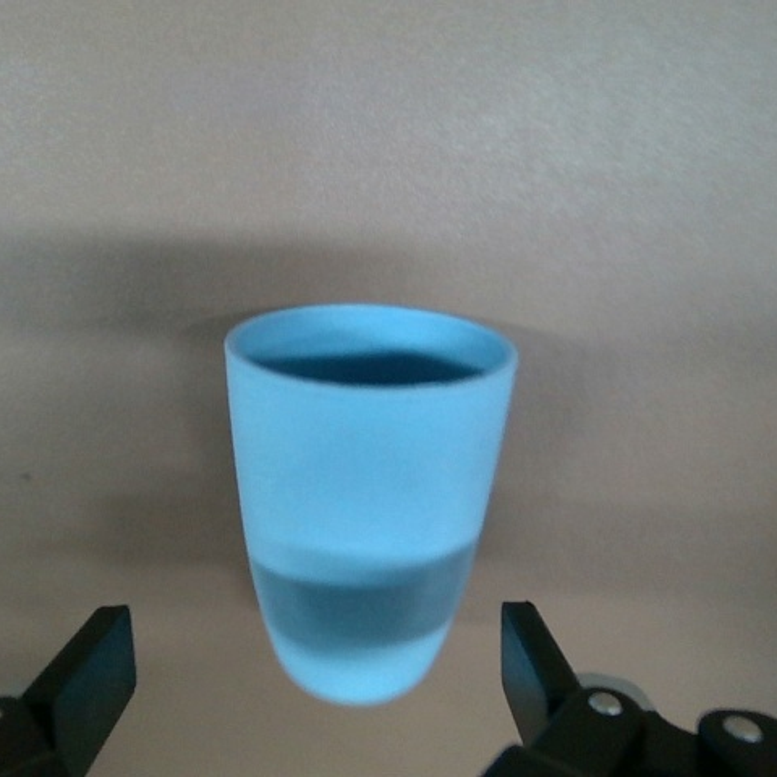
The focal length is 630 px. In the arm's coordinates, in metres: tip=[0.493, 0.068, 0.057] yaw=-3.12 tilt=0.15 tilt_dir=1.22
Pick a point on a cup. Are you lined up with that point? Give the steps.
Cup: at (371, 486)
Spot straight below the gripper: (322, 601)
Gap right in the image ~ 0.014 m
Gap up in the image ~ 0.037 m
Image right, in the arm's axes = (cos(yaw), sin(yaw)) = (cos(-3.12), sin(-3.12)) = (-1.000, -0.022)
Image up, in the arm's axes = (-sin(yaw), cos(yaw)) = (0.022, -1.000)
Move = gap right * image right + gap up * image up = 0.014 * (-1.000, -0.022) + 0.037 * (0.022, -1.000) = (-0.013, -0.037) m
Goal = tip + move = (0.493, 0.068) + (-0.013, -0.037) = (0.480, 0.031) m
Length of the move = sqrt((-0.013)**2 + (-0.037)**2) = 0.039 m
Lined up (within 0.02 m)? 0.039 >= 0.02, so no
